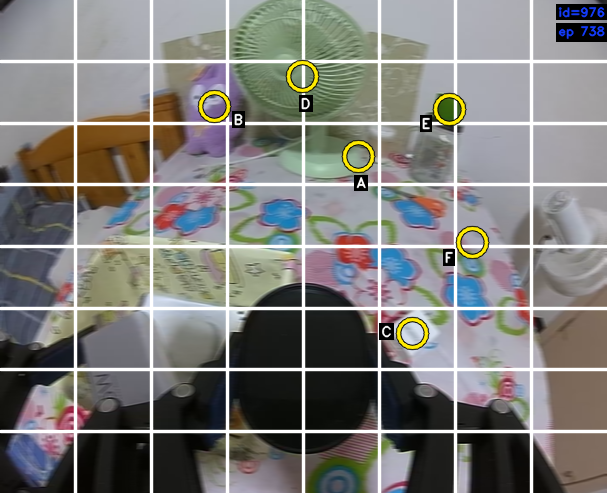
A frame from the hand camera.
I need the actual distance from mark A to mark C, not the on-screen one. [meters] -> 0.389
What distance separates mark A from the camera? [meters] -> 0.516
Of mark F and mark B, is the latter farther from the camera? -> yes
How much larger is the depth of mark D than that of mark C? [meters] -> 0.081
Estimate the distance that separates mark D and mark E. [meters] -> 0.263
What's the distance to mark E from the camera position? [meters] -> 0.375
